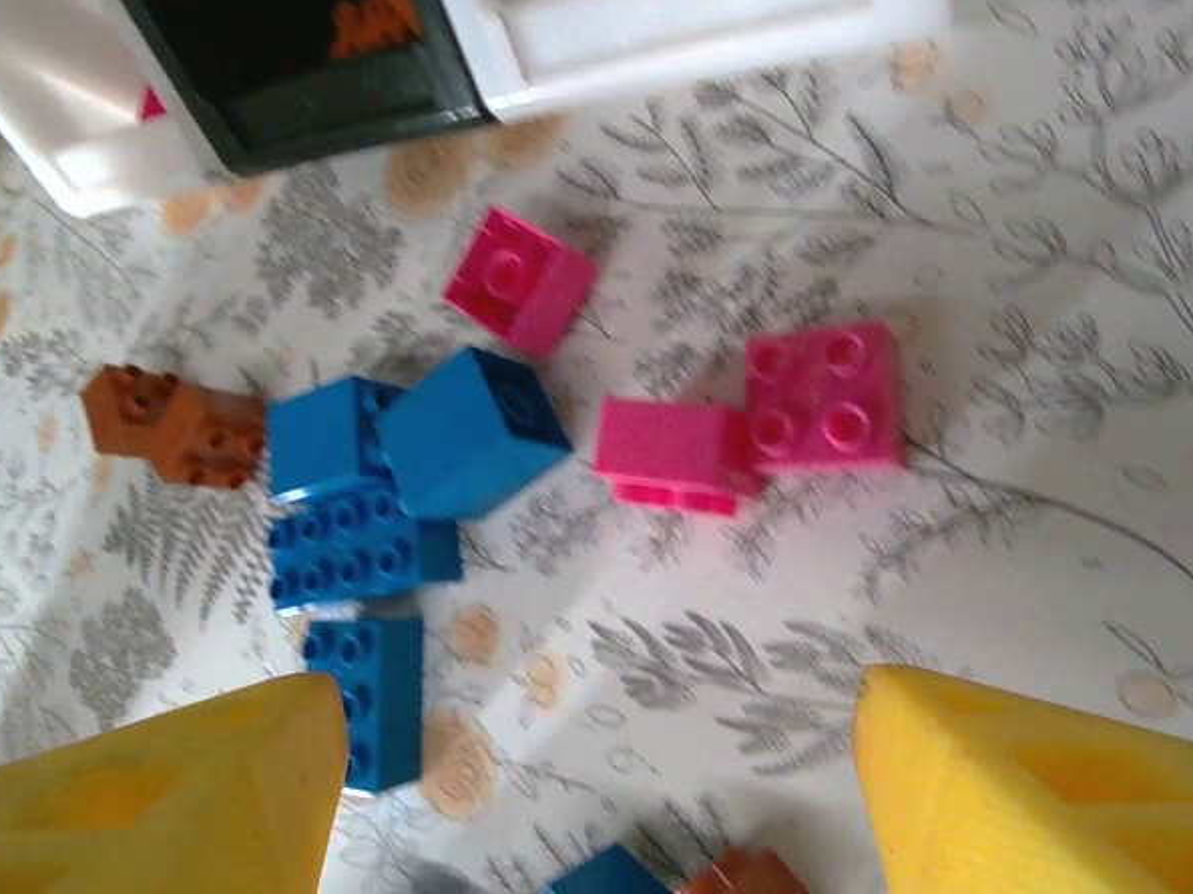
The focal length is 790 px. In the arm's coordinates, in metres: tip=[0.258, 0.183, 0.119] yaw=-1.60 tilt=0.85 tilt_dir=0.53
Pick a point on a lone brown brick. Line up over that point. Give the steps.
Lone brown brick: pixel (173, 426)
Going straight down, the gripper lands at: (835, 659)
Offset right in the picture ≈ -0.213 m
Offset up in the picture ≈ 0.078 m
Picture right, in the arm's axes = (cos(yaw), sin(yaw)) = (cos(-1.60), sin(-1.60)) = (-0.029, -1.000)
Picture up, in the arm's axes = (-sin(yaw), cos(yaw)) = (1.000, -0.029)
Move = offset right × picture right + offset up × picture up = -0.213 × (-0.029, -1.000) + 0.078 × (1.000, -0.029) = (0.084, 0.211) m
New position = tip + move = (0.258, 0.183) + (0.084, 0.211) = (0.342, 0.394) m
Distance to move = √(0.084² + 0.211²) = 0.227 m
Already lined up (within 0.02 m)? 0.227 ≥ 0.02, so no
